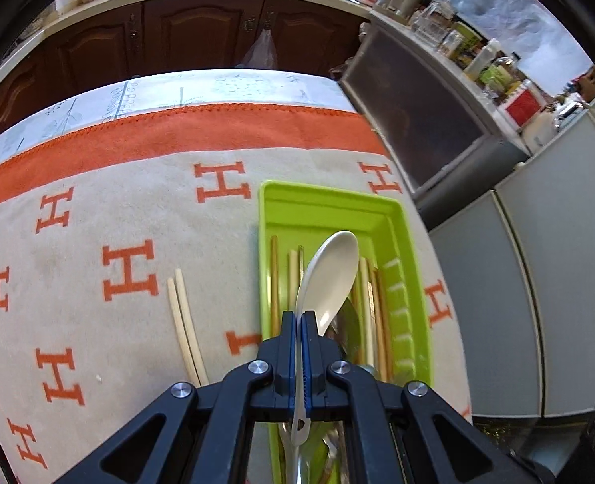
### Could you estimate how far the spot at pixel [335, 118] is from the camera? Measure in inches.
roughly 11.8 in

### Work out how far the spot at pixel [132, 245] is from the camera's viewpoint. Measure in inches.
roughly 6.5 in

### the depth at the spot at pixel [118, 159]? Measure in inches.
roughly 7.5 in

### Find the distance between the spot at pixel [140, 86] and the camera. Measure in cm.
roughly 24.4 cm

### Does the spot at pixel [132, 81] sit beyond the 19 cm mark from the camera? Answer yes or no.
yes

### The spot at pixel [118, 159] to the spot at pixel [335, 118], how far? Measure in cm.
roughly 26.9 cm

